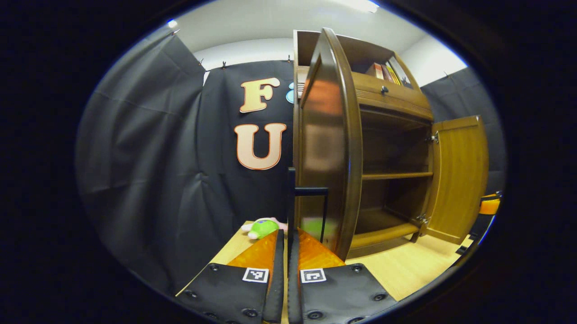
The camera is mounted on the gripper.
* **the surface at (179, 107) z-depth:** 65.0 centimeters
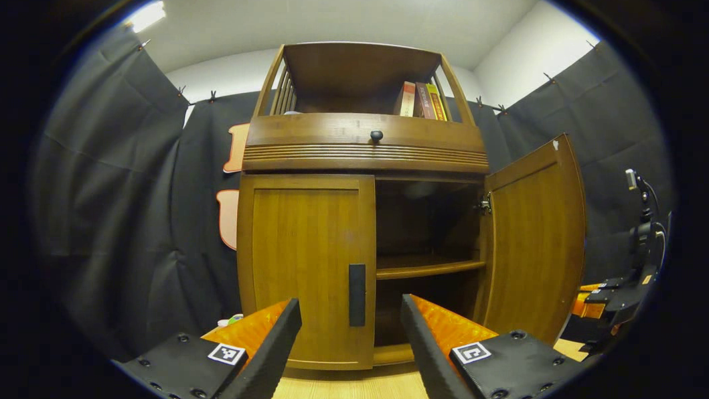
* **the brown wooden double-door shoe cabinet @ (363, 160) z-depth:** 43.4 centimeters
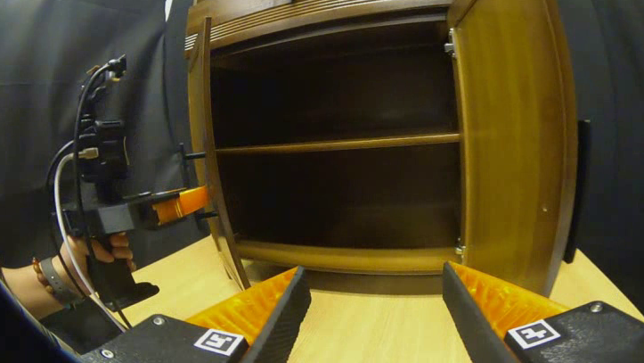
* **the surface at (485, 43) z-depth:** 23.5 centimeters
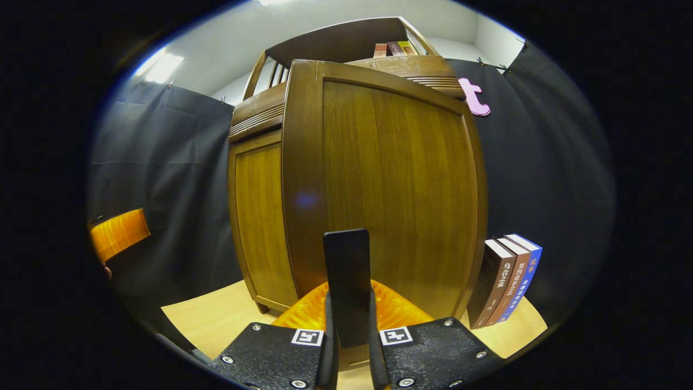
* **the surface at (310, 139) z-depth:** 15.6 centimeters
